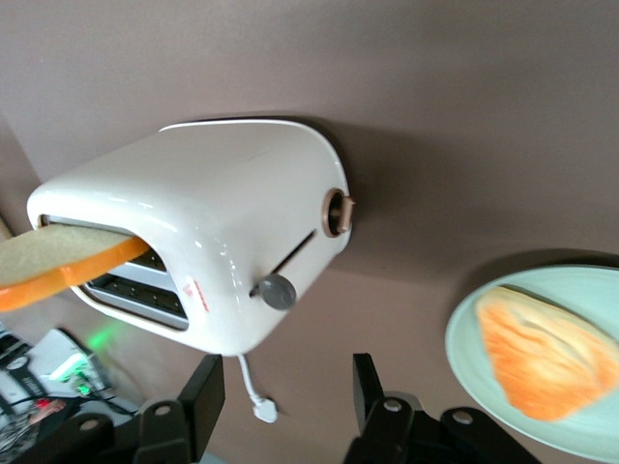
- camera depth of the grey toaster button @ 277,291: 21.2 centimetres
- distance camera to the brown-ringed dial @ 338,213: 28.7 centimetres
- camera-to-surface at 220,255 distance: 20.7 centimetres
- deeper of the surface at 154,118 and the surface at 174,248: The surface at 154,118
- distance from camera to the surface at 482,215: 28.3 centimetres
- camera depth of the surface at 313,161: 27.6 centimetres
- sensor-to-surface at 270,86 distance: 31.4 centimetres
